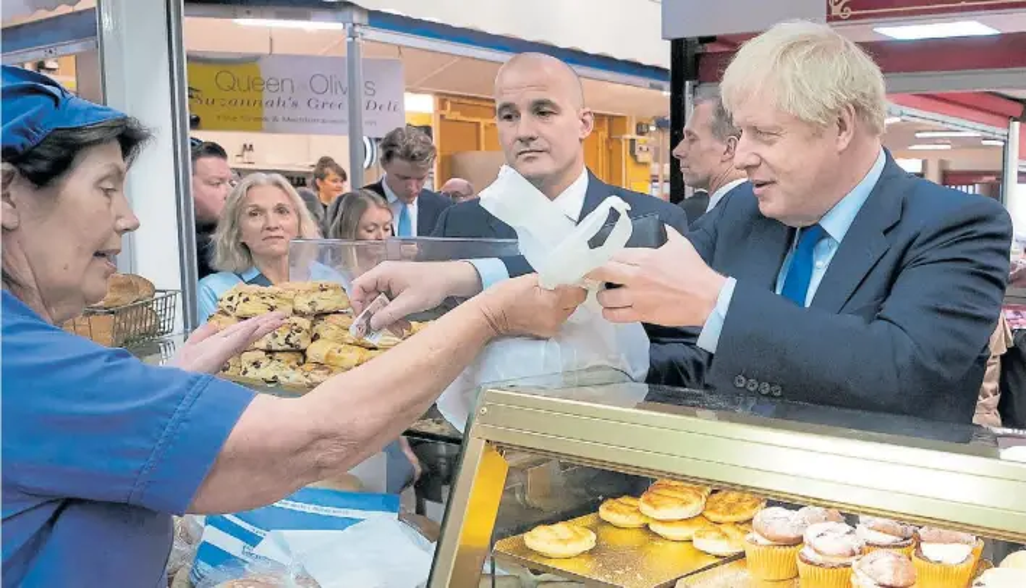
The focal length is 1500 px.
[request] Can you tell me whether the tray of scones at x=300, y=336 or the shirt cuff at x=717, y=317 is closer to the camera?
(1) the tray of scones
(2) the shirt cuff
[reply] (2)
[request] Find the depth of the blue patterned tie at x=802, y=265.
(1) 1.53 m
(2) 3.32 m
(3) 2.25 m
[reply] (3)
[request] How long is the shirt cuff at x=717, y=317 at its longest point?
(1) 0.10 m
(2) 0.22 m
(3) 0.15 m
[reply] (1)
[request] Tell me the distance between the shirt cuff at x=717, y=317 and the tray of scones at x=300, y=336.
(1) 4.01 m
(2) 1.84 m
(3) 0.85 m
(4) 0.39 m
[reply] (3)
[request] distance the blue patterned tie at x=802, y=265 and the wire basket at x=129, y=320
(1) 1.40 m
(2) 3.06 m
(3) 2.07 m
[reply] (1)
